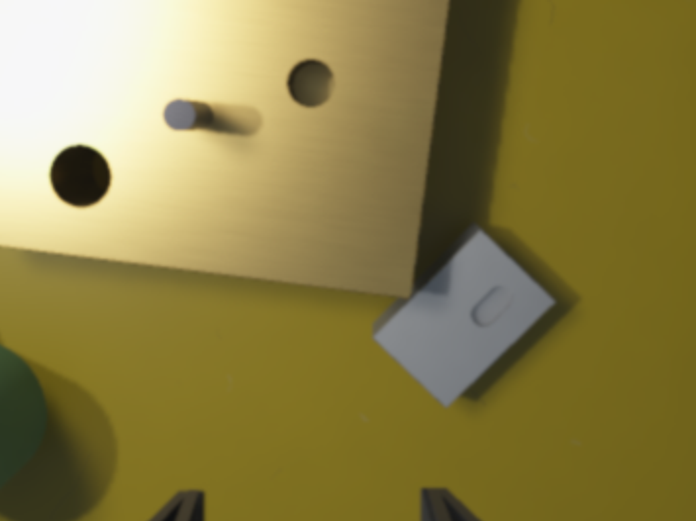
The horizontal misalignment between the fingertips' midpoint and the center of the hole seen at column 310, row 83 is 8 centimeters.
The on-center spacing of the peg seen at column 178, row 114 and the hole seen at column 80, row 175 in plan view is 5 centimeters.
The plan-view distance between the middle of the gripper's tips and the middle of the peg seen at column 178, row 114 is 9 centimeters.
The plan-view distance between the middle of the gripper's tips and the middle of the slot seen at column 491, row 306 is 6 centimeters.
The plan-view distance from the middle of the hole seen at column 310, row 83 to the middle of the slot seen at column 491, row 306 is 12 centimeters.
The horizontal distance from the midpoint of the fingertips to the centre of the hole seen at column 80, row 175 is 12 centimeters.
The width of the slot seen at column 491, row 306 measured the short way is 1 centimeter.
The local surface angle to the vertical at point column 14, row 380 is 0°.
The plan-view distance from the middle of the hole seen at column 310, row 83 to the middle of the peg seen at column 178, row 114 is 5 centimeters.
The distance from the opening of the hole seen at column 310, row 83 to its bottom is 3 centimeters.
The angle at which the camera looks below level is 81°.
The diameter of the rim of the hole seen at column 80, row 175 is 3 centimeters.
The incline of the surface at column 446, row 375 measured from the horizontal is 0°.
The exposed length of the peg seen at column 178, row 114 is 4 centimeters.
